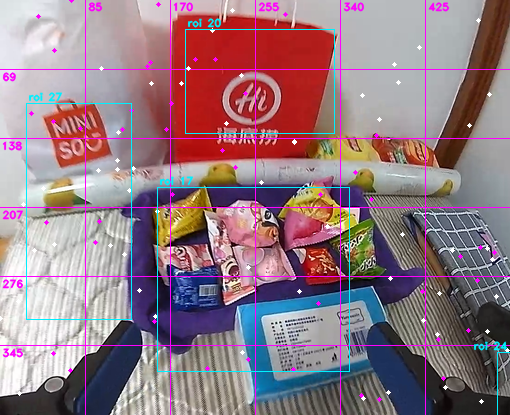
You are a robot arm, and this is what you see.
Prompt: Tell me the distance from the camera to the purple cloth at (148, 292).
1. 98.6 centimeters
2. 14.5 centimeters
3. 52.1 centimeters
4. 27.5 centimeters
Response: 4

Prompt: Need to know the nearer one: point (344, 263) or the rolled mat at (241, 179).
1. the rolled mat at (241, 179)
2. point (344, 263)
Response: 2

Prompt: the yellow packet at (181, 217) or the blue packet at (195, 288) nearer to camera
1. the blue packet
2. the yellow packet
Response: 1

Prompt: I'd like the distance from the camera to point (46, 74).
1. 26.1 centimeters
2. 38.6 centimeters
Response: 1

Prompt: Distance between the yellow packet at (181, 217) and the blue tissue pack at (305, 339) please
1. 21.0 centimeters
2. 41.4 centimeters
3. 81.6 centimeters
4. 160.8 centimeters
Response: 1

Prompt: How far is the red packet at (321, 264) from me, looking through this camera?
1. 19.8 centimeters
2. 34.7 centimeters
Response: 2

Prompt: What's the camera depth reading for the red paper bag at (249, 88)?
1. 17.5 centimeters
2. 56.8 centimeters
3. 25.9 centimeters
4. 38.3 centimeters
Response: 4

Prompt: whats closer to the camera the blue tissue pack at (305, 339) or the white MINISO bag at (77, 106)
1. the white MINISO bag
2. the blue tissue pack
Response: 2

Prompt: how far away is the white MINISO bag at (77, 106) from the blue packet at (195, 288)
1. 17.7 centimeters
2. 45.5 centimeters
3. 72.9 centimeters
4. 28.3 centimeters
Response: 4

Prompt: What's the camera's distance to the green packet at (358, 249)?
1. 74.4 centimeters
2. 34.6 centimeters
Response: 2

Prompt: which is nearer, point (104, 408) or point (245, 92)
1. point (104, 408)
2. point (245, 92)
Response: 1

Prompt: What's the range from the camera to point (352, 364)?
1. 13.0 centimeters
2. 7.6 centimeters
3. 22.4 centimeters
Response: 3

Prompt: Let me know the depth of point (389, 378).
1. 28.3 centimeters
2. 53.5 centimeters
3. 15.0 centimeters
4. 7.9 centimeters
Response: 4

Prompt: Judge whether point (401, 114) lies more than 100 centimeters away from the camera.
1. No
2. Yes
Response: 1

